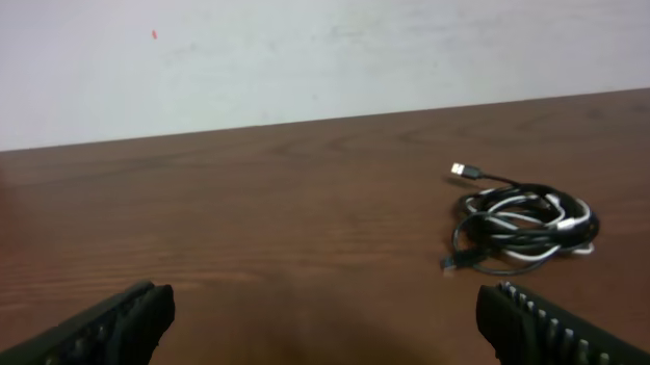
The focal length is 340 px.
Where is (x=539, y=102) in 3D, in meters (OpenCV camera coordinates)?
(0.397, -0.148, 0.618)

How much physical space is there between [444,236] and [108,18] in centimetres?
56.1

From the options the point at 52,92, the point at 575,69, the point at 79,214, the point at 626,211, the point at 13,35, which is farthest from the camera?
the point at 575,69

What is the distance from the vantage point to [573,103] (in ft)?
1.981

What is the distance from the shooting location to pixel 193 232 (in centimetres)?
38.6

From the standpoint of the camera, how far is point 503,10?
1.774ft

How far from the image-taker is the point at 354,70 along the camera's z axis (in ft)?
1.881

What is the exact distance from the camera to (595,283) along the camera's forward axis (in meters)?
0.295

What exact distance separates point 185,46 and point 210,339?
44.7cm

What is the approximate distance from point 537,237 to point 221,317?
0.283 metres

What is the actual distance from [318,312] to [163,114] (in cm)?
46.7

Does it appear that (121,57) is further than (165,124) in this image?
No

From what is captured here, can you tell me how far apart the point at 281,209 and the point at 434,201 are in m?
0.183

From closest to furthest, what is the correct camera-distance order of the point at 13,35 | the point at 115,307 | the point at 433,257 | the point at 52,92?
1. the point at 115,307
2. the point at 433,257
3. the point at 13,35
4. the point at 52,92

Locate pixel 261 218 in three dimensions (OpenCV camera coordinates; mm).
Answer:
(-74, 43, 397)

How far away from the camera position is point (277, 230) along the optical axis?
0.380m

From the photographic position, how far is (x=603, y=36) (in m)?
0.577

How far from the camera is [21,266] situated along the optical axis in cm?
35.9

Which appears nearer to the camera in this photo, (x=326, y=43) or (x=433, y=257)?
(x=433, y=257)

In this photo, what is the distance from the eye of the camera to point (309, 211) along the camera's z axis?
0.402 m

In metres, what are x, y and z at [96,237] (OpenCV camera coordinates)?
(-0.265, 0.064, 0.389)

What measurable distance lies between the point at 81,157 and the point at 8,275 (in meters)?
0.257

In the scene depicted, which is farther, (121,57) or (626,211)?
(121,57)
